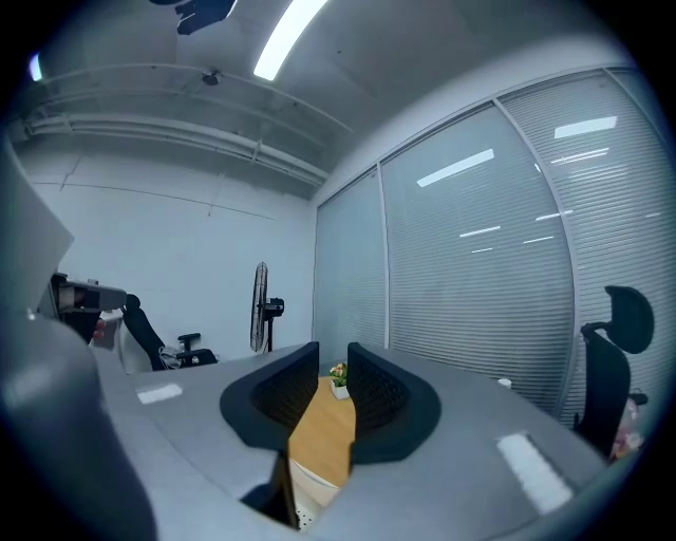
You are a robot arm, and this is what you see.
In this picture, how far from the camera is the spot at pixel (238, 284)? 5.2 ft
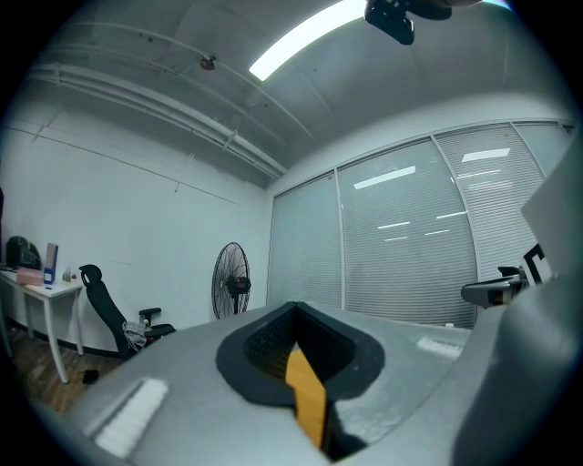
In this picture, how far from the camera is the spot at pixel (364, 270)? 3.4 ft
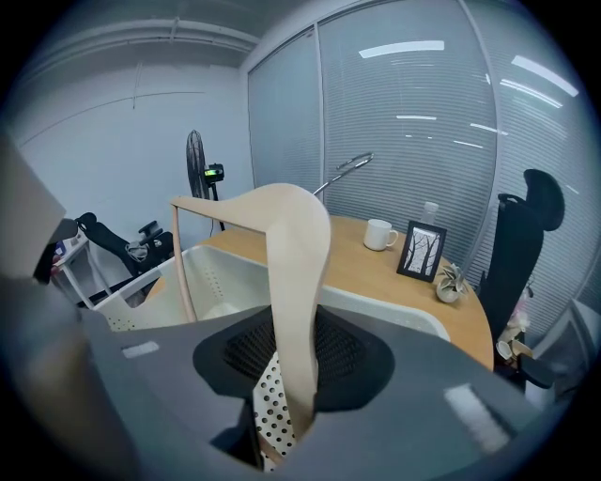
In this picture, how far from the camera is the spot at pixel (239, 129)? 4.6 ft
